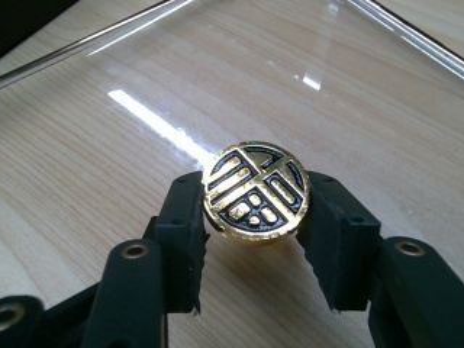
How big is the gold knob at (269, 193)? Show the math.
Physical span ≈ 2.8 cm
Edges: (205, 193), (308, 193)
Apparent span = 308 − 205 = 103 px
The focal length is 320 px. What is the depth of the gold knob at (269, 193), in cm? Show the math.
Depth = focal length × physical span / apparent span = 320 × 2.8 / 103 = 8.7 cm
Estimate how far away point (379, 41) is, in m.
0.164
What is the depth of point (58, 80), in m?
0.167
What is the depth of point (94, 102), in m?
0.159
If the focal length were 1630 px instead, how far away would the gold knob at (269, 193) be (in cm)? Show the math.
Depth = focal length × physical span / apparent span = 1630 × 2.8 / 103 = 44.3 cm
